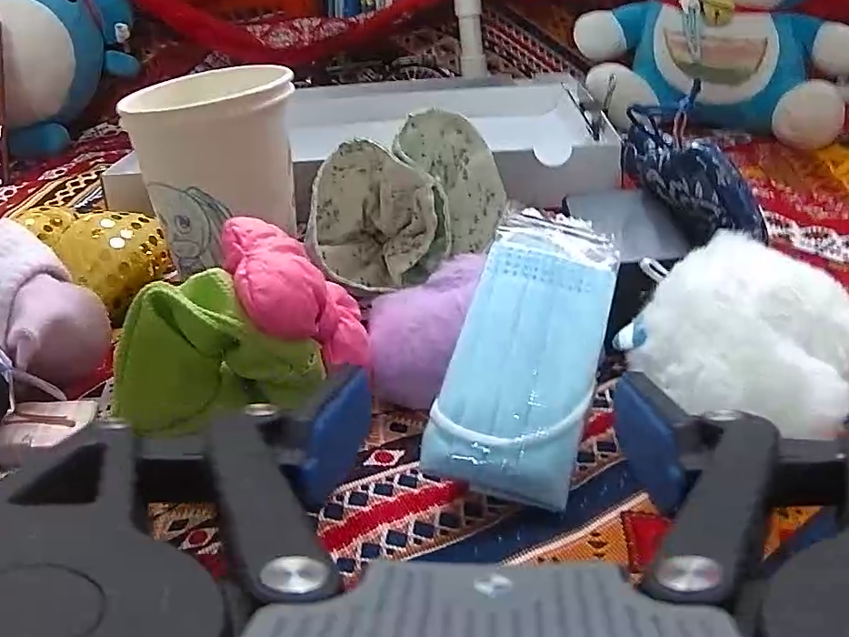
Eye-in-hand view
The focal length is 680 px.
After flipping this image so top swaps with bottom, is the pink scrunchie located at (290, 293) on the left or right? Left.
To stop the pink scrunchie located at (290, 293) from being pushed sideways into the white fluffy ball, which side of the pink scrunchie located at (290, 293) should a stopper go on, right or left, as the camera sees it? Right.
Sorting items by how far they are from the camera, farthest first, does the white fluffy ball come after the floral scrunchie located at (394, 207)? Yes.
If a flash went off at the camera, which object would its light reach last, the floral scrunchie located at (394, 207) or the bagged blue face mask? The floral scrunchie.
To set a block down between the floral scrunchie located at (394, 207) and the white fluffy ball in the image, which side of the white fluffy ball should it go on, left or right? Left.
